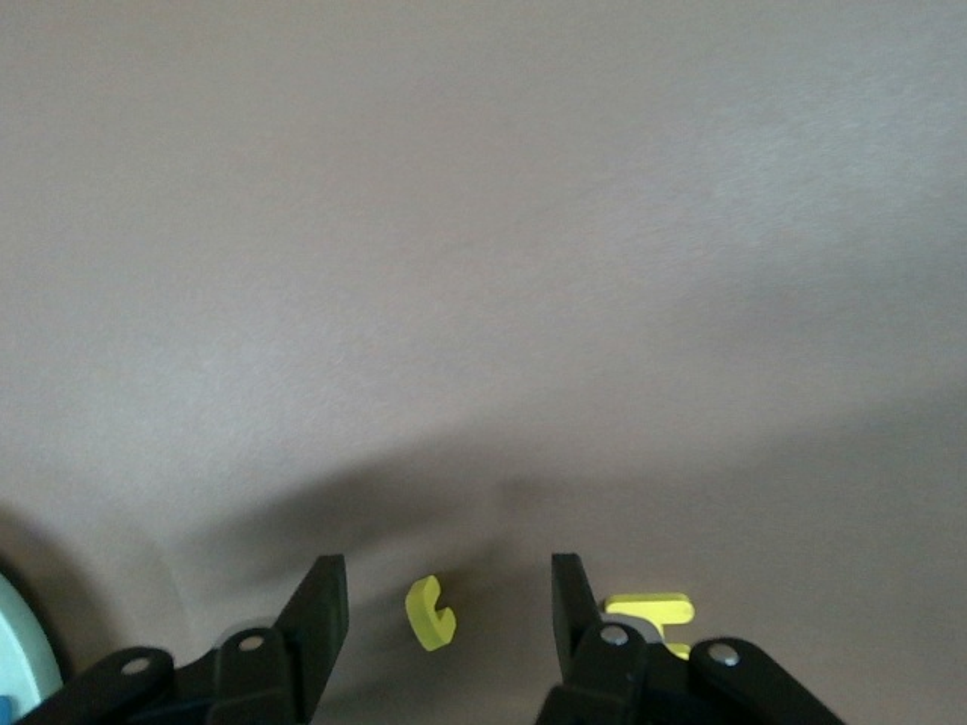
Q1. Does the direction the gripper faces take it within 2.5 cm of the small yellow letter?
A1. no

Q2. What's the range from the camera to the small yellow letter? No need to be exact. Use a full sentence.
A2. The camera's distance to the small yellow letter comes out to 22 cm.

